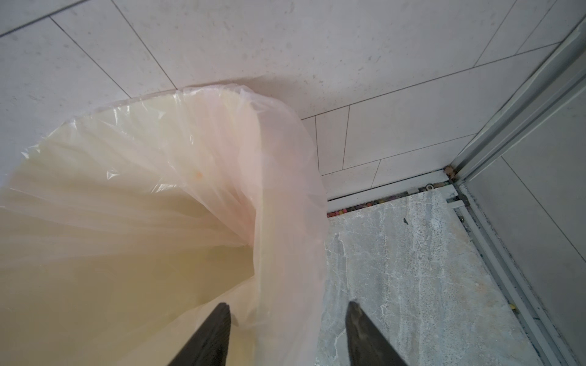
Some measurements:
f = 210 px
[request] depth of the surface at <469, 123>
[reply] 0.280m
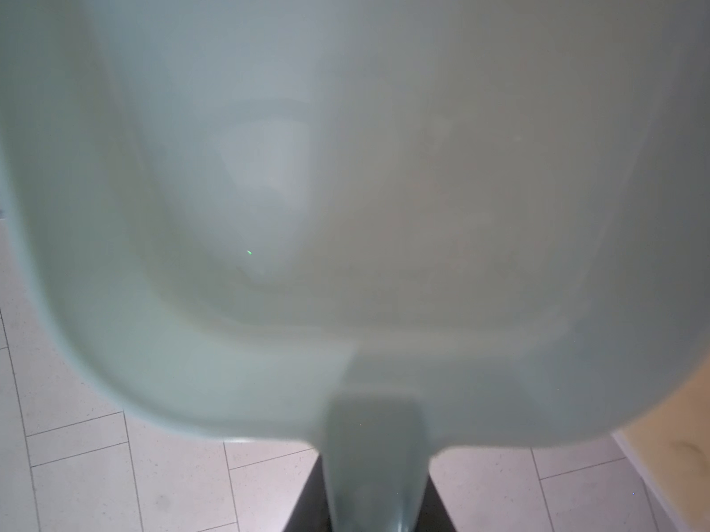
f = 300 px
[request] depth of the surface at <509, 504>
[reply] 0.347m
